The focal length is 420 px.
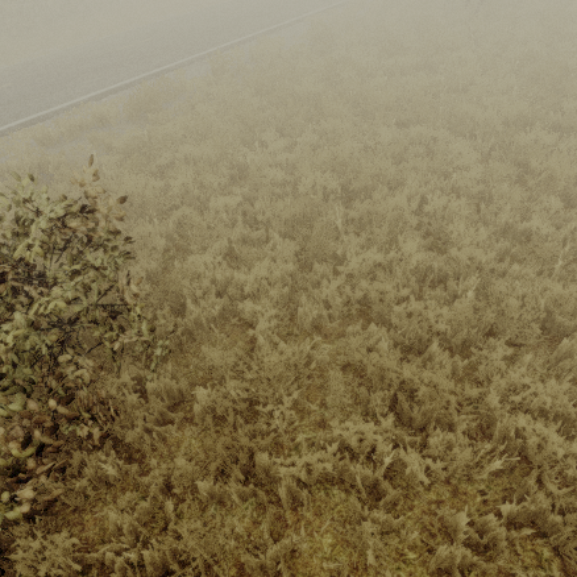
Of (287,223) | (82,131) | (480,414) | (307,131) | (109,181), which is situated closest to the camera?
(480,414)

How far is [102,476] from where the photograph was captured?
11.7ft

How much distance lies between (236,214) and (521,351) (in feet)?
14.1

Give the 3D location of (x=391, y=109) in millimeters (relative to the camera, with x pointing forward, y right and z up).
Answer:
(9241, 2113, 3665)

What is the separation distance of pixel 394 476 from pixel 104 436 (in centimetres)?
261

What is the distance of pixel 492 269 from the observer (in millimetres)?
5585

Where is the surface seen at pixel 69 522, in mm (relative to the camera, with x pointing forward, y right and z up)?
(3446, -1934, -2061)

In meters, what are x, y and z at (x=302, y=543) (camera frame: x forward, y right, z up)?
(3.17, 0.10, -2.01)

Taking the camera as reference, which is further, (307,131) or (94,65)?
(94,65)

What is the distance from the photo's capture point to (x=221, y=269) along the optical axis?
563 cm

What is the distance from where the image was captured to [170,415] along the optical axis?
4.13 meters

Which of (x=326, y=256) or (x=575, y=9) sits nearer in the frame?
(x=326, y=256)

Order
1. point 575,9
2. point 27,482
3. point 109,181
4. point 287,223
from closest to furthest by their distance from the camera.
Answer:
point 27,482 → point 287,223 → point 109,181 → point 575,9

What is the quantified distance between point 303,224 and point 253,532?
14.1 feet

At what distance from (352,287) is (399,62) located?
8.69 meters

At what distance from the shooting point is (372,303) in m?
5.25

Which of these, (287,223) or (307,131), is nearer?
(287,223)

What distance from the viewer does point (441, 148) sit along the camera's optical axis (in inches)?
316

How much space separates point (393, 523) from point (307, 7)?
70.6 ft

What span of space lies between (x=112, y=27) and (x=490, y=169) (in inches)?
891

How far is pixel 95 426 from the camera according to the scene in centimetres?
386

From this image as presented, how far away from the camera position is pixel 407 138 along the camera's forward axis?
8.36 meters

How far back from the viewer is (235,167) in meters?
8.26
